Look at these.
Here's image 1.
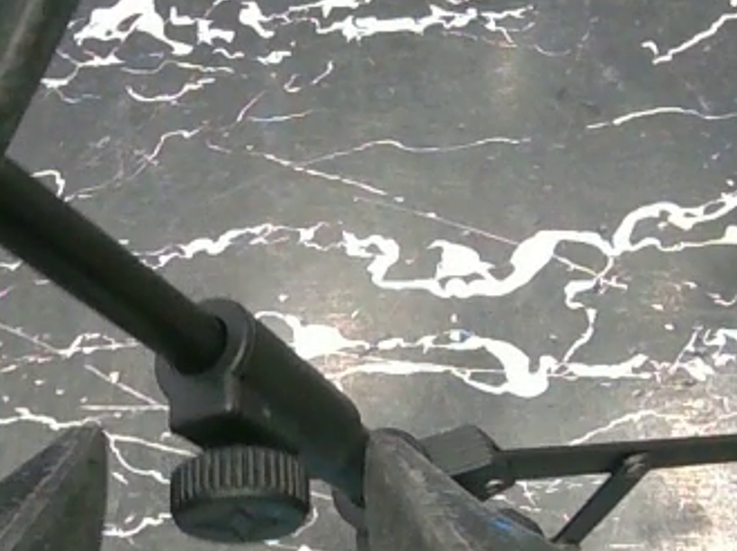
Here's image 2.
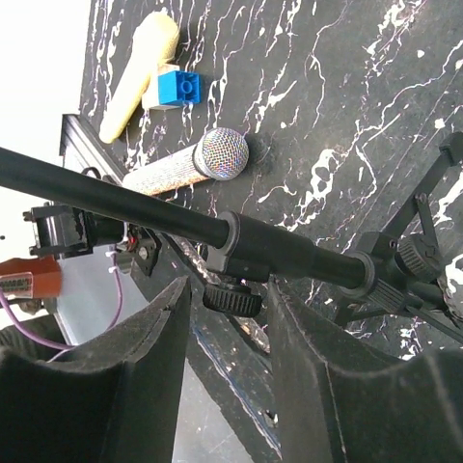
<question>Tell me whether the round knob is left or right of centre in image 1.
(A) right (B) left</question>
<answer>(B)</answer>
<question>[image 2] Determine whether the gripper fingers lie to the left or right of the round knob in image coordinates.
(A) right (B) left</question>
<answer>(B)</answer>
